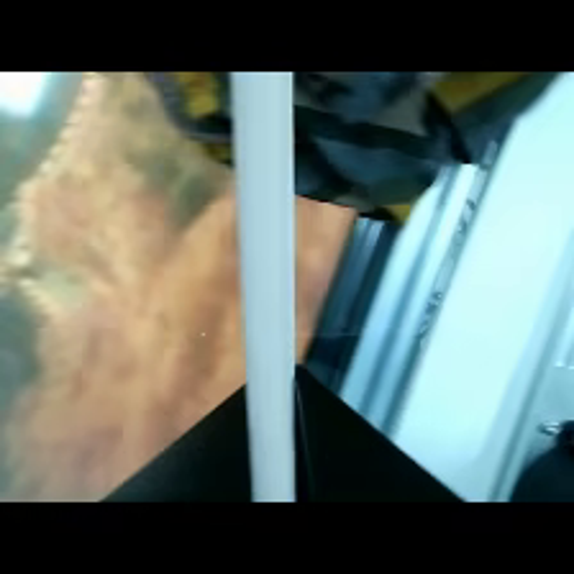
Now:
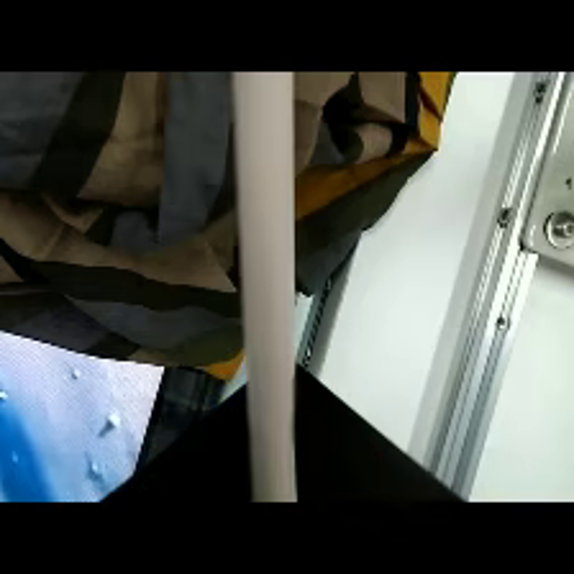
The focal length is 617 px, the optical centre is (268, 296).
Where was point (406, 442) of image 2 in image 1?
[549, 288]
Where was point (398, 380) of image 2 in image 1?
[543, 235]
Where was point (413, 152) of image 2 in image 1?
out of view
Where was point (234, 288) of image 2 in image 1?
[418, 134]
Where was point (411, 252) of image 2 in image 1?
[556, 130]
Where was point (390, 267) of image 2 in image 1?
[538, 142]
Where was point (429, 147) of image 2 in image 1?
out of view
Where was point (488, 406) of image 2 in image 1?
out of view
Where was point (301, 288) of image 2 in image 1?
[464, 155]
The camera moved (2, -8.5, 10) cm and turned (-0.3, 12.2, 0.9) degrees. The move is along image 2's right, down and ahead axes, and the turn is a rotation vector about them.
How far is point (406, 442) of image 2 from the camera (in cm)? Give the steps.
In image 1: (549, 288)
Lens distortion: small
Without the rotation = (549, 288) rotated by (0.3, -12.2, -0.9) degrees = (402, 282)
Disparity in y = 282 − 442 = -160 px
Pixels from centre = 282 − 296 = -14 px
Depth = (focal length × move down − pixels from centre × move ahead) ÷ disparity = (617 × (-8.5) − (-14) × 10) ÷ (-160) = (-5244.5 − (-140)) ÷ (-160) = -5104.5 ÷ (-160) = 31.9 cm
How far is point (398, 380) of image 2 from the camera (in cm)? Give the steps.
In image 1: (543, 235)
Lens distortion: small
Without the rotation = (543, 235) rotated by (0.3, -12.2, -0.9) degrees = (396, 233)
Disparity in y = 233 − 380 = -147 px
Pixels from centre = 233 − 296 = -63 px
Depth = (focal length × move down − pixels from centre × move ahead) ÷ disparity = (617 × (-8.5) − (-63) × 10) ÷ (-147) = (-5244.5 − (-630)) ÷ (-147) = -4614.5 ÷ (-147) = 31.4 cm
